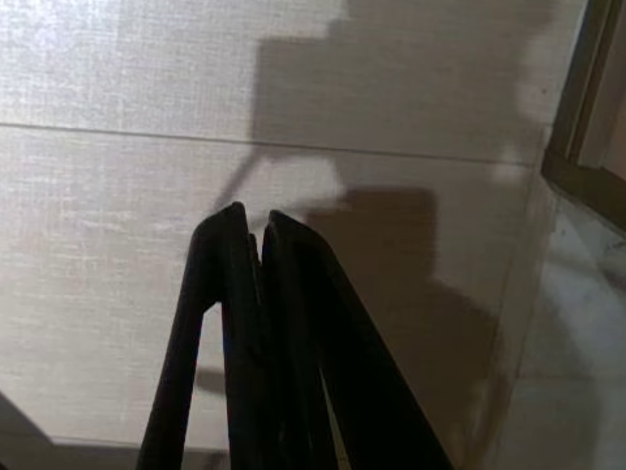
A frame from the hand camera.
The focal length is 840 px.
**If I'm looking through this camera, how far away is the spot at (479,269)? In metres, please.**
0.500 m.

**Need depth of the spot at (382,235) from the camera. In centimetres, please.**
48.5 cm.

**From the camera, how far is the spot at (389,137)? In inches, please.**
18.4 in.

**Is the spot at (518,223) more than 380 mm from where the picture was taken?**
Yes.

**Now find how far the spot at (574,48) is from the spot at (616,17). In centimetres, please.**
4.0 cm.

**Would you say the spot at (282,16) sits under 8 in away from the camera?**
No.

